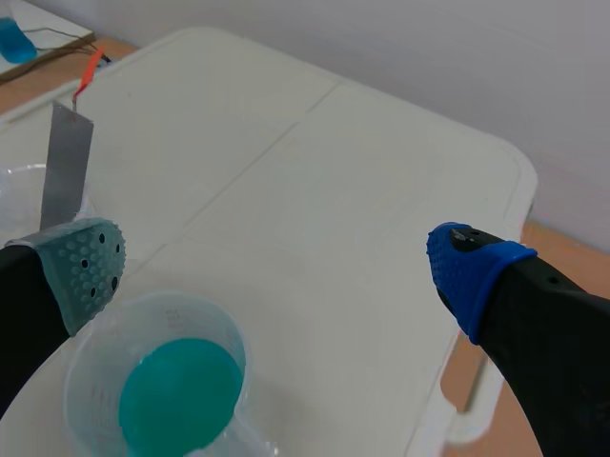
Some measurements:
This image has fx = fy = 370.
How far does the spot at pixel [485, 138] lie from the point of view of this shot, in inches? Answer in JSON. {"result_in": 18.5}
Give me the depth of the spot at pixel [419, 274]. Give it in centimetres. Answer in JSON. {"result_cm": 34.5}
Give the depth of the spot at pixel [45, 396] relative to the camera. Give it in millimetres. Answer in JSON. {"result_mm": 260}
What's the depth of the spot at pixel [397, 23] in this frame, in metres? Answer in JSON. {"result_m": 0.565}
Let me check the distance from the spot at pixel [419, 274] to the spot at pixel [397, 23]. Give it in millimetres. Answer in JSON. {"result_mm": 420}
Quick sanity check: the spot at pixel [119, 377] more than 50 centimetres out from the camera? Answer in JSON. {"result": false}
